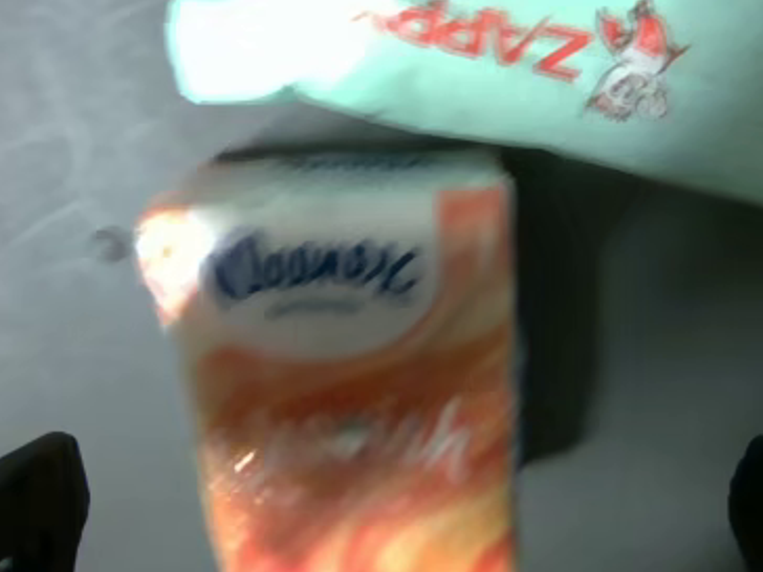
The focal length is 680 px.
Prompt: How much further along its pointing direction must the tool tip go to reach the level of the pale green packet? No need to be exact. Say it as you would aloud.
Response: Three centimetres

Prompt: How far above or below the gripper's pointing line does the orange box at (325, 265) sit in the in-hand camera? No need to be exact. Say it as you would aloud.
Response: Three centimetres up

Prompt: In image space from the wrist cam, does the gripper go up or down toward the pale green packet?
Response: Up

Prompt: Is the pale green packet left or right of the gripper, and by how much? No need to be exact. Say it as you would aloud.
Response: Five centimetres right

